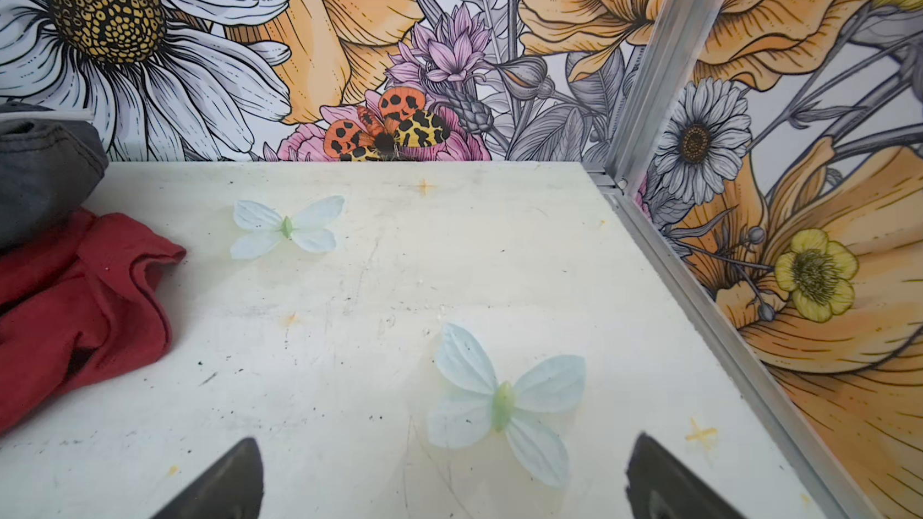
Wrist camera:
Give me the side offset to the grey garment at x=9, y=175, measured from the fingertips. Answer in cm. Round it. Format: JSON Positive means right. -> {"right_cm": -26}
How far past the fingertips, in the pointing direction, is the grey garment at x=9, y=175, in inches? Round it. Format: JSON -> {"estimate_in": 6}
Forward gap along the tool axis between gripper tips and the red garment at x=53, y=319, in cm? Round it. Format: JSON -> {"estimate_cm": 12}
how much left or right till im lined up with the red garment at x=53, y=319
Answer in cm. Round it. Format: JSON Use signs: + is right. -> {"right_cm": -23}
